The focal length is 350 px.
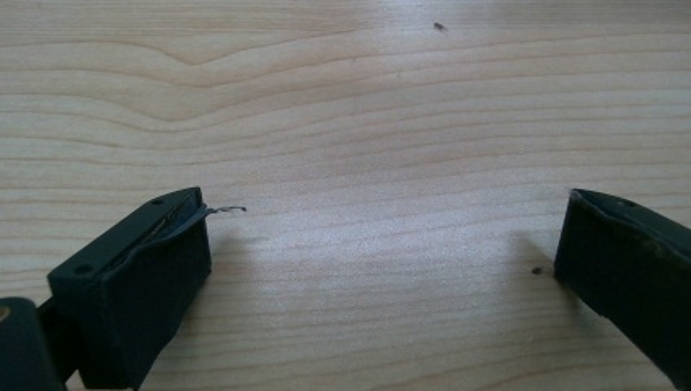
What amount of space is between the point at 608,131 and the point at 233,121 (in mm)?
136

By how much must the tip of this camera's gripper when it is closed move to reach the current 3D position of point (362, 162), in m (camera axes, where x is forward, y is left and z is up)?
(0.010, 0.004, 0.018)

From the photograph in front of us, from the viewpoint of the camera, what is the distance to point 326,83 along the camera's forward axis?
0.448 ft

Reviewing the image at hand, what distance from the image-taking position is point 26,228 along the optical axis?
0.113 meters

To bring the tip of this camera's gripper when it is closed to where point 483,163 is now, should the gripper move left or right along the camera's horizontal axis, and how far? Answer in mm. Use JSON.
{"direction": "right", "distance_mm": 37}

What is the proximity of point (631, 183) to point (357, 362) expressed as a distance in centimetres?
10.7

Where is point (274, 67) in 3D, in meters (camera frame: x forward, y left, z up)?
(0.140, 0.028, 0.051)

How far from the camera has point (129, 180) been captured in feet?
0.395

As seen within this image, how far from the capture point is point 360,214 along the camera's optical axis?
11.4cm

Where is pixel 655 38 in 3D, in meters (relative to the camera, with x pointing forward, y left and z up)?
(0.144, -0.128, 0.064)

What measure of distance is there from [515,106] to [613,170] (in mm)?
39

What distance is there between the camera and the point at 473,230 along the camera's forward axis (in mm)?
111

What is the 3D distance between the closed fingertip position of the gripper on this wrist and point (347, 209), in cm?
1.0

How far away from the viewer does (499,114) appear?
130 mm

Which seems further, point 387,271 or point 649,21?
point 649,21

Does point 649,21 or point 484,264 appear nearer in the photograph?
point 484,264

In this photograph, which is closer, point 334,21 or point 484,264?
point 484,264

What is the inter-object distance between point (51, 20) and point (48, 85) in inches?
1.42

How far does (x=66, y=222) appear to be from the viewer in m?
0.114

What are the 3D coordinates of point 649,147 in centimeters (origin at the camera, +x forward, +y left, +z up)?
(12.3, -10.8, 1.7)

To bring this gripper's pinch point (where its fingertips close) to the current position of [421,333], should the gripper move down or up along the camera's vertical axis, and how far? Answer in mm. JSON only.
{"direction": "down", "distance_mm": 32}

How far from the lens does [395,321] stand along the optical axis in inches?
3.95

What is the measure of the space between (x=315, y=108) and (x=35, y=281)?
0.344ft

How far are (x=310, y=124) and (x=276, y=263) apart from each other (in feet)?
0.170

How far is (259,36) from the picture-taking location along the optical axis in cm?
14.8
